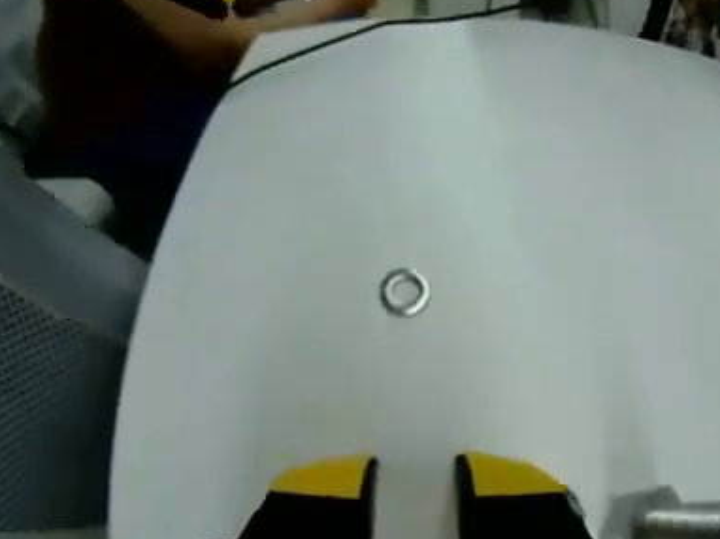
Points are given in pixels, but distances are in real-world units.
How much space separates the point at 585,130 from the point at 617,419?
0.526 ft

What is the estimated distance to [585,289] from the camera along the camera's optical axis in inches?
5.68

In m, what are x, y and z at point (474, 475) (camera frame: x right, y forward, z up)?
(0.028, 0.087, -0.052)

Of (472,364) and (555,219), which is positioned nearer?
(472,364)

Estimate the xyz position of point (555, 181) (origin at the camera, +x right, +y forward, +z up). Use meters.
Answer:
(0.094, 0.175, 0.044)

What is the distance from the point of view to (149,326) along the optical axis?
16.3cm

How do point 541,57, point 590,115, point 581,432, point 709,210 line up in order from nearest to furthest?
point 581,432, point 709,210, point 590,115, point 541,57

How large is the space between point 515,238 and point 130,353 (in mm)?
178

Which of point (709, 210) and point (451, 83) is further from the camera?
point (451, 83)

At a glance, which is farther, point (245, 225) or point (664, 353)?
point (245, 225)

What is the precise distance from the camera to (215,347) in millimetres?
154

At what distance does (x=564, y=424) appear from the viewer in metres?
0.119

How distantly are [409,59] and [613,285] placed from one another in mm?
198

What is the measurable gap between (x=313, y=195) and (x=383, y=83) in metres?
0.099

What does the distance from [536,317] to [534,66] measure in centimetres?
19.0

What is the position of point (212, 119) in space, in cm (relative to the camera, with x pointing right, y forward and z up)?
(-10.0, 24.0, 9.9)

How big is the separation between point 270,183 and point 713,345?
22.5 centimetres

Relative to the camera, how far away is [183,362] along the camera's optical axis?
152 mm

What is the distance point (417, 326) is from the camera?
0.147m

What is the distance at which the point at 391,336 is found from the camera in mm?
146

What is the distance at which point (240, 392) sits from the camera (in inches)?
5.60

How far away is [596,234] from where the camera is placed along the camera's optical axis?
157 mm

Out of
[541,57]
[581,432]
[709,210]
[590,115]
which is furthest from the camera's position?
[541,57]
